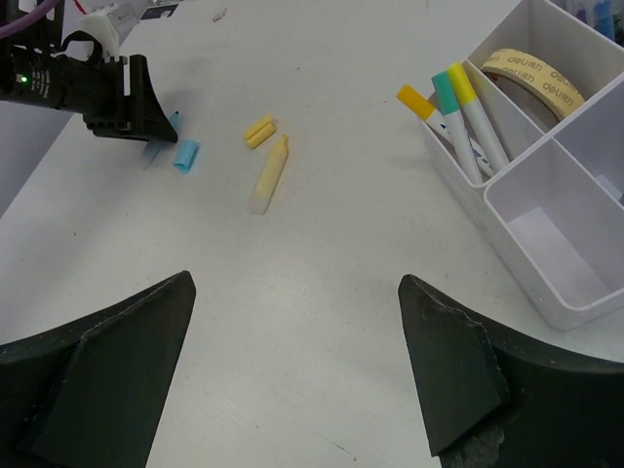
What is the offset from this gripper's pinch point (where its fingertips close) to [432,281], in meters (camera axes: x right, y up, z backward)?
(0.107, -0.018, -0.169)

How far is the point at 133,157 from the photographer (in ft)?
1.940

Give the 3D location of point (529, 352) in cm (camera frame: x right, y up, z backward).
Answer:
(4.3, -2.2, -7.4)

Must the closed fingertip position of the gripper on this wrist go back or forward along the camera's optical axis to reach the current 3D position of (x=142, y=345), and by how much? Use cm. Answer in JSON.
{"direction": "back", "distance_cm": 4.5}

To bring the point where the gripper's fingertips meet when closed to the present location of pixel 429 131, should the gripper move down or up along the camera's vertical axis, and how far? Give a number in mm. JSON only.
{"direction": "up", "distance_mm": 101}

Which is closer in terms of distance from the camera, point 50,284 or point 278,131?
point 278,131

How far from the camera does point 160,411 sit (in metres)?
0.117

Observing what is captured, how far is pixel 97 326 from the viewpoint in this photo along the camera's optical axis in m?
0.090

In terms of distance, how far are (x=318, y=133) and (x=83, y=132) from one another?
50.9 centimetres

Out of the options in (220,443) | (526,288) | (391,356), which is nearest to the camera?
(526,288)

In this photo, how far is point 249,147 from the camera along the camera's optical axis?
48.1 centimetres

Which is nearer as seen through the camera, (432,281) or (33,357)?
(33,357)

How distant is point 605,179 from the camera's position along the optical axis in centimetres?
28.1

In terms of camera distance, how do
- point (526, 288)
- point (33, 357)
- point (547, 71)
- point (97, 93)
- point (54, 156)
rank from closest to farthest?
point (33, 357) < point (547, 71) < point (526, 288) < point (97, 93) < point (54, 156)

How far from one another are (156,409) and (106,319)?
3.8 centimetres

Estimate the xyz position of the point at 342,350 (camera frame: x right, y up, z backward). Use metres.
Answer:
(0.026, -0.095, -0.326)

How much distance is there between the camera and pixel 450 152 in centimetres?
31.2

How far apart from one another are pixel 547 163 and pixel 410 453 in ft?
0.727

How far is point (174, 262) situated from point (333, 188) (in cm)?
21.2

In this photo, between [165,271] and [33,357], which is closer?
[33,357]

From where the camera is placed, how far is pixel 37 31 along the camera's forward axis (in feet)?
1.255

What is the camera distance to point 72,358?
74mm

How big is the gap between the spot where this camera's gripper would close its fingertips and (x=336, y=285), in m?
0.208

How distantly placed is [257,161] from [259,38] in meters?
0.238

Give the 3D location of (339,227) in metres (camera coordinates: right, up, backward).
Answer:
(0.027, 0.012, -0.378)

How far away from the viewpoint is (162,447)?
1.182ft

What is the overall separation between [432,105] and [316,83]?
8.78 inches
